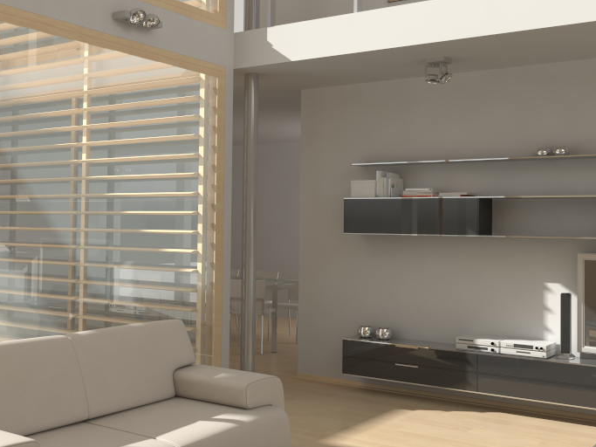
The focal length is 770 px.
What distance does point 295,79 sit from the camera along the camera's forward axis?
6749 mm

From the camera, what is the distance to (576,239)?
5.91 m

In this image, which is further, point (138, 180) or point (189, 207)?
point (189, 207)

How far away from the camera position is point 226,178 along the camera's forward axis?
6.27 meters

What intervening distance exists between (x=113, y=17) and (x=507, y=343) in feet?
12.2

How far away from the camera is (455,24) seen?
208 inches

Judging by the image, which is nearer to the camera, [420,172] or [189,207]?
[189,207]

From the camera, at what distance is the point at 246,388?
4.17m

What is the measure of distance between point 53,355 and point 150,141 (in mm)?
2136

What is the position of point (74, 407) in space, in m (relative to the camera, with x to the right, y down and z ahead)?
(-1.10, 0.90, 3.80)

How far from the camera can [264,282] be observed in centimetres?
853

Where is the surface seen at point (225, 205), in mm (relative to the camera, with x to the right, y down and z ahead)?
(-589, -146, 6268)

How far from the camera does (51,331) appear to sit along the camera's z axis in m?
4.83

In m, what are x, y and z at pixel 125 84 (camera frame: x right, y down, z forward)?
(-1.20, -0.97, 5.32)

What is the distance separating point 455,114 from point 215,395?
3.35 meters

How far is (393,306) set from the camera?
22.1 feet

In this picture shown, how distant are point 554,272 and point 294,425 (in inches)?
90.5

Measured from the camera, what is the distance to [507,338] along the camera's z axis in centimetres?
612

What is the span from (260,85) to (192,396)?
138 inches

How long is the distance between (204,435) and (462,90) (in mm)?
3868

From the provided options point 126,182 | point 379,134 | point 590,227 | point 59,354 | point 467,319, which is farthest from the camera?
point 379,134

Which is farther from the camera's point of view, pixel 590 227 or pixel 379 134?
pixel 379 134

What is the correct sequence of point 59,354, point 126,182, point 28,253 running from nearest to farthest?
point 59,354
point 28,253
point 126,182
